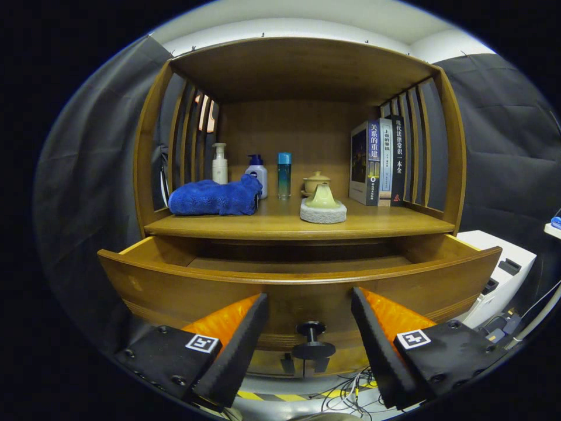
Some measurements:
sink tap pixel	sink tap not found
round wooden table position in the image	not in this picture
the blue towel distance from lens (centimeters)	32.6
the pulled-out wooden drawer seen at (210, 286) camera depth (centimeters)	14.3
